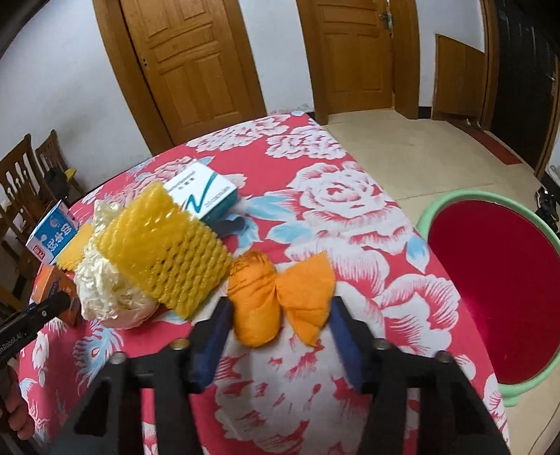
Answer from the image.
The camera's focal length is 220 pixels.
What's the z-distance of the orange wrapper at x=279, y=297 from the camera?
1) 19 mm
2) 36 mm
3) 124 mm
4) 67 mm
3
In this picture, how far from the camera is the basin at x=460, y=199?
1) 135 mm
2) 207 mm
2
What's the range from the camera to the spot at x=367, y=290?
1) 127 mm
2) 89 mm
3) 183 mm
1
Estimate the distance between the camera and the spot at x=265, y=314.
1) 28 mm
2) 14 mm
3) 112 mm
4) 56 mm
3
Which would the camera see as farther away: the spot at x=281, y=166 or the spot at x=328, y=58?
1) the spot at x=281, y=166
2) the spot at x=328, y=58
2
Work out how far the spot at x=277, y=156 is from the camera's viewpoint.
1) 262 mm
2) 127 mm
1
